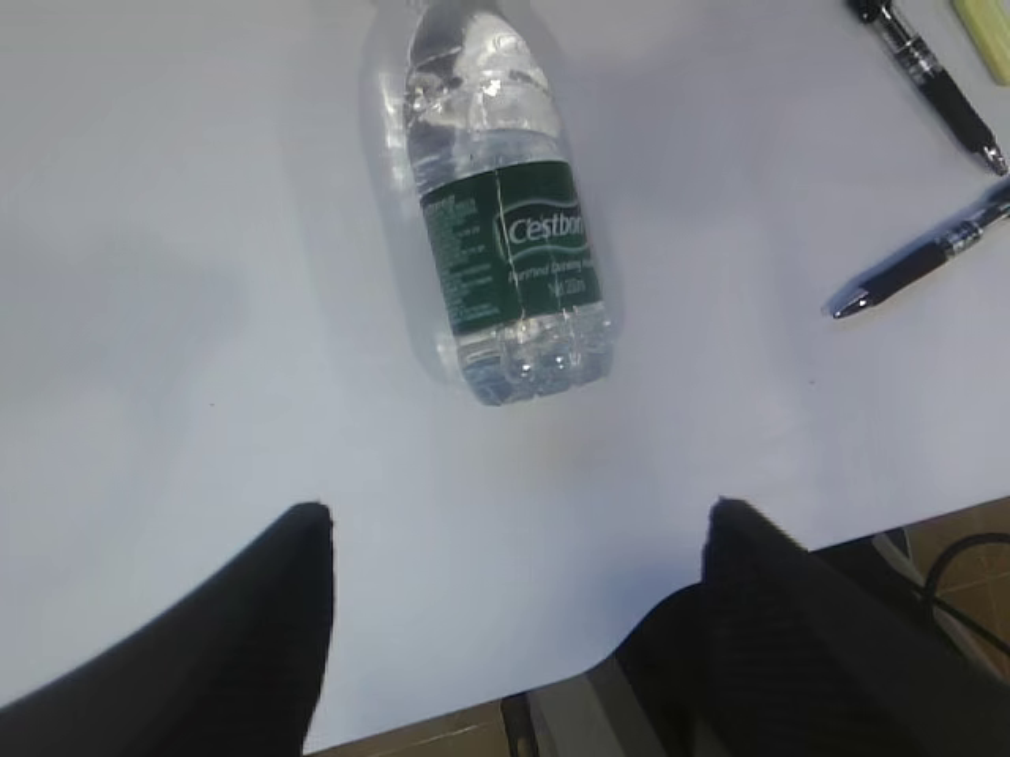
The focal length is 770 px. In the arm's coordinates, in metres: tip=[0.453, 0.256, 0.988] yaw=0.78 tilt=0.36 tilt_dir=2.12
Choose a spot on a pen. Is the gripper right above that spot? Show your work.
Pen: pixel (983, 141)
Spot straight below the gripper: (469, 416)
Error right in the picture ≈ 0.221 m
Error up in the picture ≈ 0.121 m
Picture right, in the arm's axes = (cos(yaw), sin(yaw)) = (cos(0.78), sin(0.78)) = (0.711, 0.703)
Picture up, in the arm's axes = (-sin(yaw), cos(yaw)) = (-0.703, 0.711)
Move = error right × picture right + error up × picture up = 0.221 × (0.711, 0.703) + 0.121 × (-0.703, 0.711) = (0.072, 0.241) m
Target = tip + move = (0.453, 0.256) + (0.072, 0.241) = (0.525, 0.497) m
Length of the move = √(0.072² + 0.241²) = 0.252 m
Lined up (within 0.02 m)? 0.252 ≥ 0.02, so no
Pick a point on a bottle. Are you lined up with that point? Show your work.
Bottle: pixel (482, 122)
Spot straight below the gripper: (469, 416)
Error right in the picture ≈ 0.000 m
Error up in the picture ≈ 0.110 m
Picture right, in the arm's axes = (cos(yaw), sin(yaw)) = (cos(0.78), sin(0.78)) = (0.711, 0.703)
Picture up, in the arm's axes = (-sin(yaw), cos(yaw)) = (-0.703, 0.711)
Move = error right × picture right + error up × picture up = 0.000 × (0.711, 0.703) + 0.110 × (-0.703, 0.711) = (-0.077, 0.078) m
Target = tip + move = (0.453, 0.256) + (-0.077, 0.078) = (0.376, 0.334) m
Length of the move = √((-0.077)² + 0.078²) = 0.110 m
Lined up (within 0.02 m)? 0.110 ≥ 0.02, so no
